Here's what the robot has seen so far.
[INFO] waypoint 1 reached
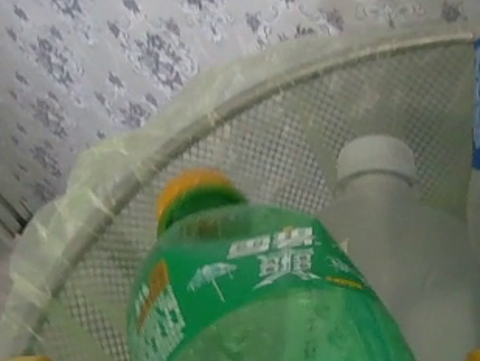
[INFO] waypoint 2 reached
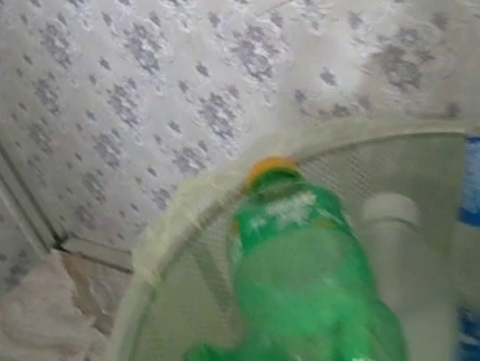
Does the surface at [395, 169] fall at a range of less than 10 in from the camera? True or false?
false
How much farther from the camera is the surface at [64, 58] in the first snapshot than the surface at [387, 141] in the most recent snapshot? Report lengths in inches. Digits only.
5.0
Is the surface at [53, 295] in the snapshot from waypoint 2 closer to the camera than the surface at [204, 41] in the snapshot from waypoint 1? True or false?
false
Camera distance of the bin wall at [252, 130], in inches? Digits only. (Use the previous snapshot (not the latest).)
10.2
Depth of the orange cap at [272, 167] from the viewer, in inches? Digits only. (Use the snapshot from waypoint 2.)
13.1
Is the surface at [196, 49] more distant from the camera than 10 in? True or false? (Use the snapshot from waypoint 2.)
true
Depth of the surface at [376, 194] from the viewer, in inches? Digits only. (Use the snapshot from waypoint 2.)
14.4
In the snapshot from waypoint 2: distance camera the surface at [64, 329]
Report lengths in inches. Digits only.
27.8
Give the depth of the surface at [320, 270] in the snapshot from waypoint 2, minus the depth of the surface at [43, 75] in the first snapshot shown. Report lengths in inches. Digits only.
-10.5
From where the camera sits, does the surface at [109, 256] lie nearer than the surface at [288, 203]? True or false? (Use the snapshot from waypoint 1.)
true
